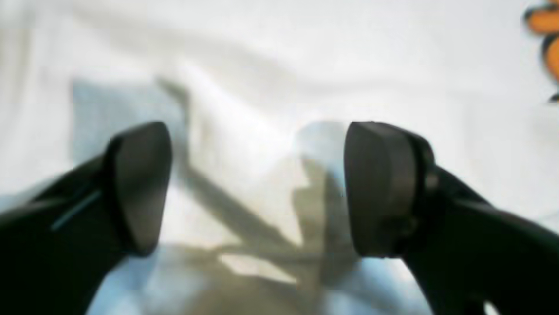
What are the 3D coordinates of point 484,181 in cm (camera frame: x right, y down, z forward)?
(9.3, 1.1, 14.7)

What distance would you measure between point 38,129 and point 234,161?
0.074m

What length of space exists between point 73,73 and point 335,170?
0.111m

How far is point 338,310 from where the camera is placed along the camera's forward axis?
12.1 cm

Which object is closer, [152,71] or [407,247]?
[407,247]

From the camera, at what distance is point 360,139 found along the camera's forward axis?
9.5 centimetres

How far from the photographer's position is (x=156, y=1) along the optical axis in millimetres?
133

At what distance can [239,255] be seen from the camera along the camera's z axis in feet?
0.390

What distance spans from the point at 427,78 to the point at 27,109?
17.0cm

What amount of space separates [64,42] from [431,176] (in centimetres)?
13.9

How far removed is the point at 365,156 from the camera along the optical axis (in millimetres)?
90

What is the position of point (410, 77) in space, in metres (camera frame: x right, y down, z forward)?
(0.061, -0.037, 0.151)

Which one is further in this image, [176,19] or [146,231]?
[176,19]

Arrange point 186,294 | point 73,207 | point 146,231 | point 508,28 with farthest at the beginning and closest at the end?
1. point 508,28
2. point 186,294
3. point 146,231
4. point 73,207

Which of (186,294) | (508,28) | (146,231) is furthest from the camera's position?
(508,28)

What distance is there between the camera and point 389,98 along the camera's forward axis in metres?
0.146

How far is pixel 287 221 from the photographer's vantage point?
0.123m

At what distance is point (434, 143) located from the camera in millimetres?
146

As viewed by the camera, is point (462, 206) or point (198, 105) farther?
point (198, 105)

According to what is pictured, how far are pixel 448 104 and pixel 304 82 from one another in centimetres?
7.0

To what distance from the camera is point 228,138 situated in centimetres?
12.7

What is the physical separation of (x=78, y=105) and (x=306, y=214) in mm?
98

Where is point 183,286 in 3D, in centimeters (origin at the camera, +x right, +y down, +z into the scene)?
(-3.5, 4.7, 11.3)
